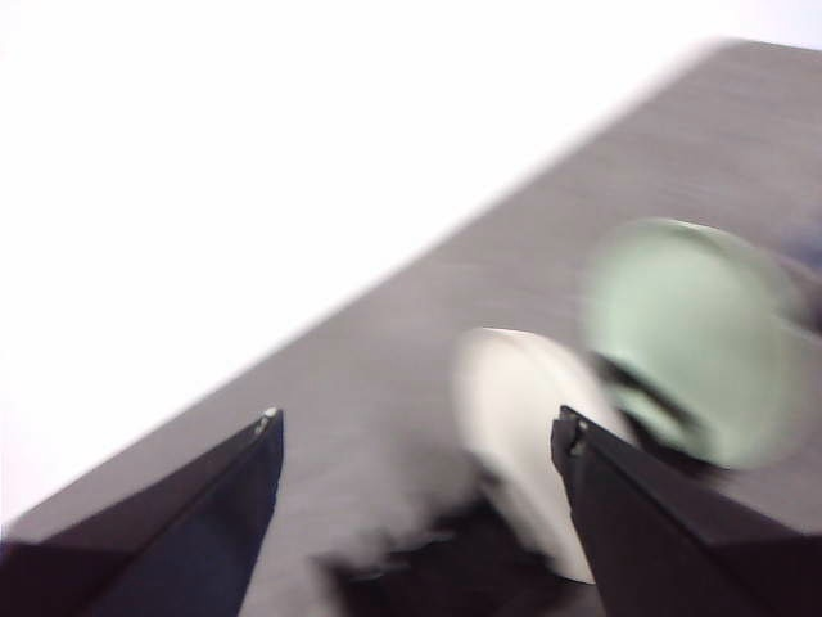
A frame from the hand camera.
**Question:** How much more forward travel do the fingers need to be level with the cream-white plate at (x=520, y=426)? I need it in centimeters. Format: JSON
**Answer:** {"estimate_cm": 33.7}

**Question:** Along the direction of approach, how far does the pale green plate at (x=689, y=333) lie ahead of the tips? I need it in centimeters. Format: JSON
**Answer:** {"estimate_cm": 35.9}

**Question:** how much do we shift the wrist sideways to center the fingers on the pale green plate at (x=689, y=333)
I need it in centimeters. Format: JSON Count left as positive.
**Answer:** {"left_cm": -23.5}

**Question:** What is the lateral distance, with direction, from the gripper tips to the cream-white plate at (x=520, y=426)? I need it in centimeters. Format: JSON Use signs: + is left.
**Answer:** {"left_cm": -8.9}

